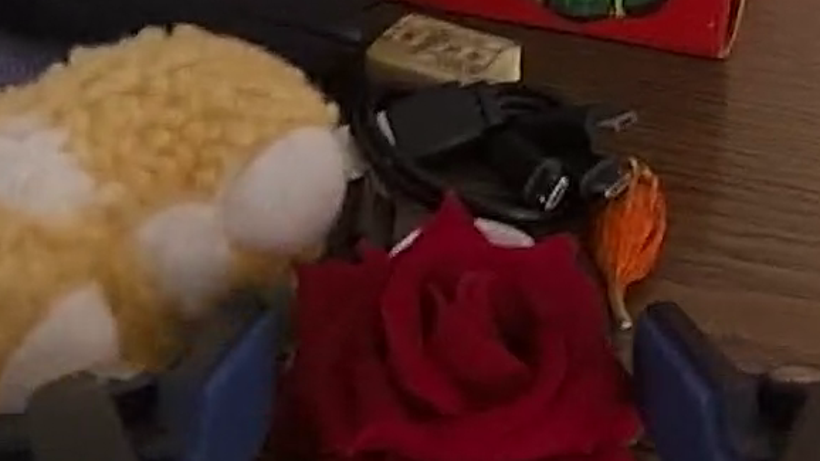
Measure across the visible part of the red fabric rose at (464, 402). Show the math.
Real size ~ 4.2 cm
Edge pixels: (315, 449), (616, 356)
Apparent size = sqrt((616 - 315)**2 + (449 - 356)**2) = 315 px
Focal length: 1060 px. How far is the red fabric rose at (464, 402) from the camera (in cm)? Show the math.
Depth = focal length * real size / apparent size = 1060 * 4.2 / 315 = 14.1 cm
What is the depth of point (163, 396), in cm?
9.5
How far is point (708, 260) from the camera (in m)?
0.208
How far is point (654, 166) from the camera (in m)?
0.233
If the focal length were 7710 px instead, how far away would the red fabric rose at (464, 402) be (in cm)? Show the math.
Depth = focal length * real size / apparent size = 7710 * 4.2 / 315 = 102.8 cm
